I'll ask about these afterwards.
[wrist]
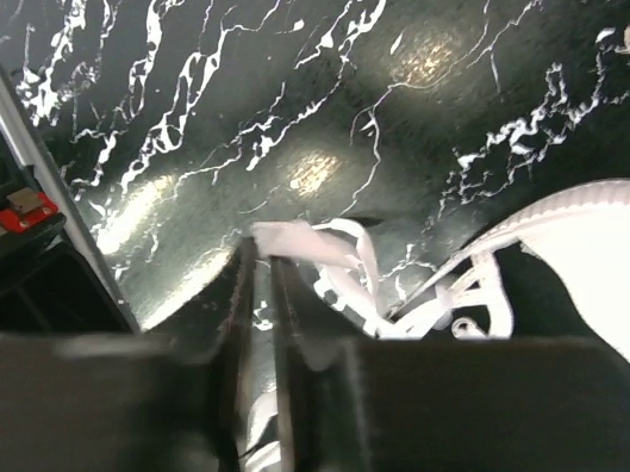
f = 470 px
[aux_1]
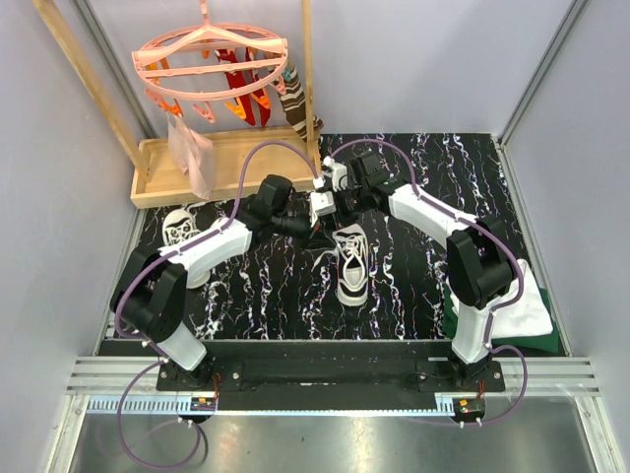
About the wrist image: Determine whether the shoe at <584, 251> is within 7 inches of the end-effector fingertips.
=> yes
